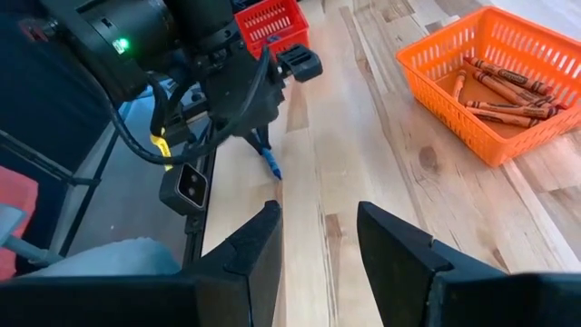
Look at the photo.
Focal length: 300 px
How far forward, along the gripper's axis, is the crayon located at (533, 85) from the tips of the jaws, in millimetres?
190 millimetres or so.
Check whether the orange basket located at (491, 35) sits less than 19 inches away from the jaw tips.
yes
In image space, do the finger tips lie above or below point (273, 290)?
The finger tips appear above point (273, 290) in the image.
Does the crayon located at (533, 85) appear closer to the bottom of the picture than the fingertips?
No.
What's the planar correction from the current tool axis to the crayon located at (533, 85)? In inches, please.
It's 8.5 inches to the right and 1.1 inches up in the gripper's frame.
